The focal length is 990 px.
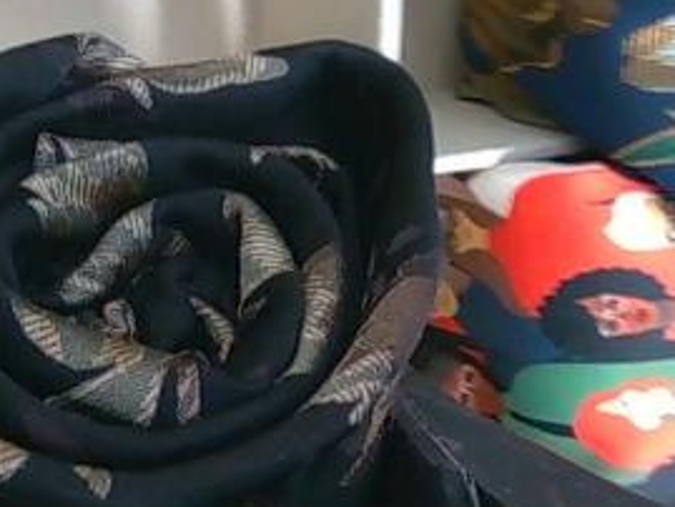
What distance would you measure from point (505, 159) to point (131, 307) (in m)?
0.088

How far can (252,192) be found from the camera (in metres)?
0.108

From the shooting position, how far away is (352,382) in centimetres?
9.1

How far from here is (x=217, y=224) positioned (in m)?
0.106

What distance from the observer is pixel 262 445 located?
8.5cm

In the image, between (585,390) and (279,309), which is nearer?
(279,309)

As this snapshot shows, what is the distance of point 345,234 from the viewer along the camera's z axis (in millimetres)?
106

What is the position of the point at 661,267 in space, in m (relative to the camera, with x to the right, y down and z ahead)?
(0.051, 0.002, 0.170)

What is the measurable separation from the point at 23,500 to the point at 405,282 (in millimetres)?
42

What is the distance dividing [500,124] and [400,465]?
3.74 inches

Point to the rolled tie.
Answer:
(129, 345)

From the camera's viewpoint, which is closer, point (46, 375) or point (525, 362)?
point (46, 375)

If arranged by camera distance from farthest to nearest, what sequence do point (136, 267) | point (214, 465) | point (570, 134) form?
1. point (570, 134)
2. point (136, 267)
3. point (214, 465)

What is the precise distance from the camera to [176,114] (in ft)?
0.357

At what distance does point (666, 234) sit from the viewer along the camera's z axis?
17.0cm

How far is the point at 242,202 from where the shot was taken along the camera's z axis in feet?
0.352

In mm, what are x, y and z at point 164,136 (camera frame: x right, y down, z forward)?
(-19, -13, 109)

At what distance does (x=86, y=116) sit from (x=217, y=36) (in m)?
0.077
